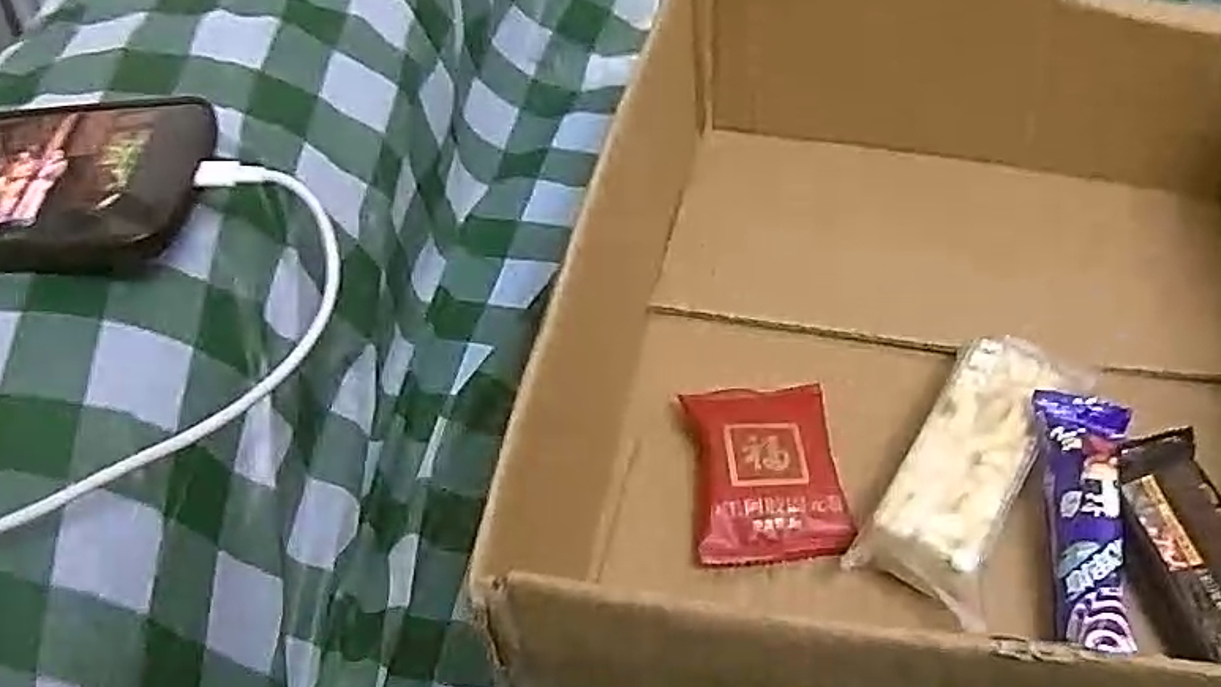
Input: Does the width of the red sachet at 774,504 exceed 0.081m? Return JSON.
Output: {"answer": false}
Input: How far off is the phone at 90,183 from whoever took this picture? Give it in meters. Return JSON.
Output: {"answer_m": 0.329}
Input: At what distance from the camera does the purple wrapper appear? Give it in meters. Return JSON.
Output: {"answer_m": 0.400}
Input: How far back from the lens is the red sachet at 774,504? Give it in meters. Return JSON.
Output: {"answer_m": 0.409}
Input: What's the length of the vector from the red sachet at 774,504 to the purple wrapper at 1082,433? Give it in meters. Return JSON.
Output: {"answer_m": 0.110}
